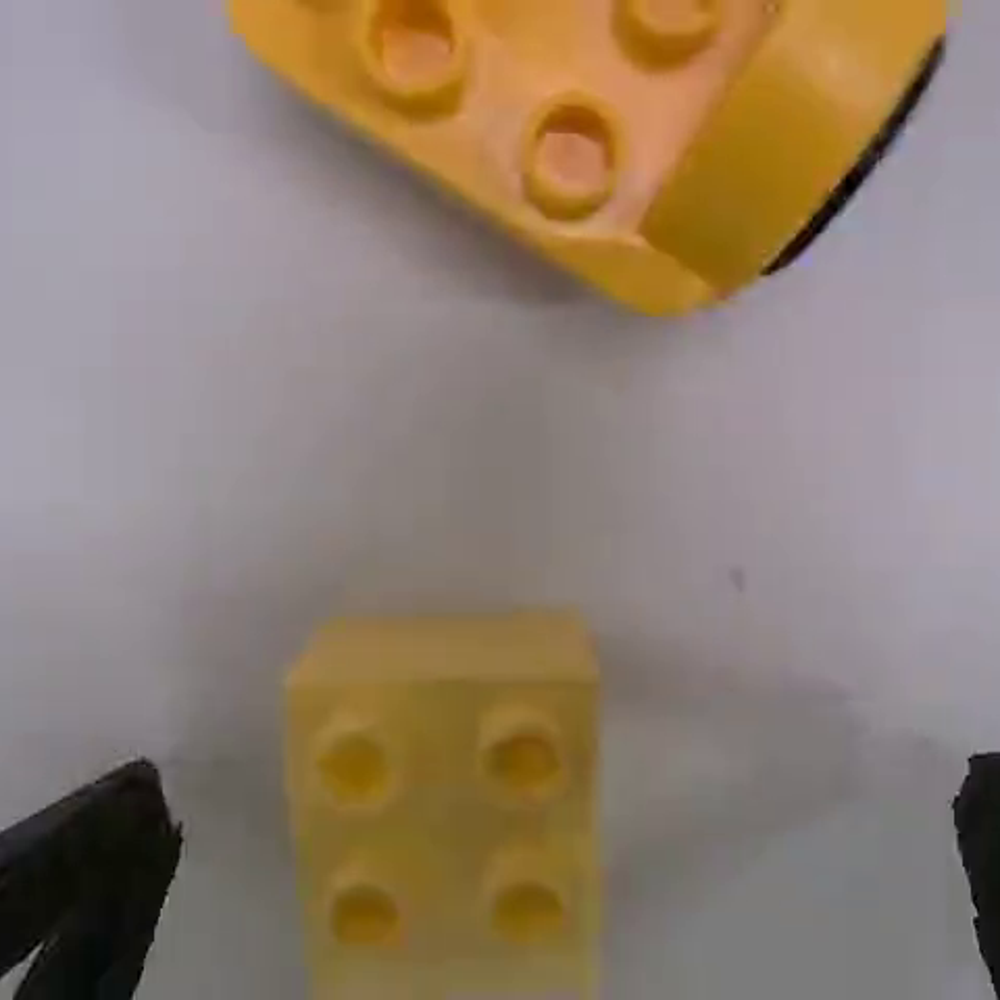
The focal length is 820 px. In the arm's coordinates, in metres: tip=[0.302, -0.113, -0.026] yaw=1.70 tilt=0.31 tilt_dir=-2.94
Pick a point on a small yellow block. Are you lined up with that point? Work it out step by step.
Small yellow block: at (442, 734)
Where the gripper would land: (567, 803)
Offset right in the image ≈ -0.012 m
Offset up in the image ≈ 0.014 m
Image right, in the arm's axes = (cos(yaw), sin(yaw)) = (cos(1.70), sin(1.70)) = (-0.129, 0.992)
Image up, in the arm's axes = (-sin(yaw), cos(yaw)) = (-0.992, -0.129)
Move = offset right × image right + offset up × image up = -0.012 × (-0.129, 0.992) + 0.014 × (-0.992, -0.129) = (-0.012, -0.014) m
Target = tip + move = (0.302, -0.113) + (-0.012, -0.014) = (0.290, -0.127) m
Distance to move = √((-0.012)² + (-0.014)²) = 0.018 m
Lined up (within 0.02 m)? 0.018 < 0.02, so yes
